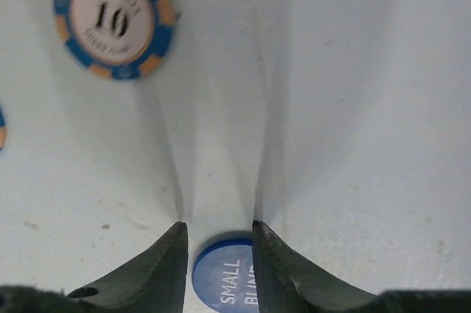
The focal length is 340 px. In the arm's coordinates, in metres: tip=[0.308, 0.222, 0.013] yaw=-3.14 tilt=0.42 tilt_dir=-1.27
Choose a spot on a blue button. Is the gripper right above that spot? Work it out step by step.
Blue button: pixel (223, 274)
Going straight down, the gripper lands at: (220, 226)
Gap right in the picture ≈ 0.002 m
Gap up in the picture ≈ -0.026 m
Picture right, in the arm's axes = (cos(yaw), sin(yaw)) = (cos(-3.14), sin(-3.14)) = (-1.000, -0.002)
Picture up, in the arm's axes = (-sin(yaw), cos(yaw)) = (0.002, -1.000)
Move = gap right × picture right + gap up × picture up = 0.002 × (-1.000, -0.002) + (-0.026) × (0.002, -1.000) = (-0.002, 0.026) m
Goal = tip + move = (0.308, 0.222) + (-0.002, 0.026) = (0.306, 0.248) m
Length of the move = √((-0.002)² + 0.026²) = 0.026 m
Lined up (within 0.02 m)? 0.026 ≥ 0.02, so no
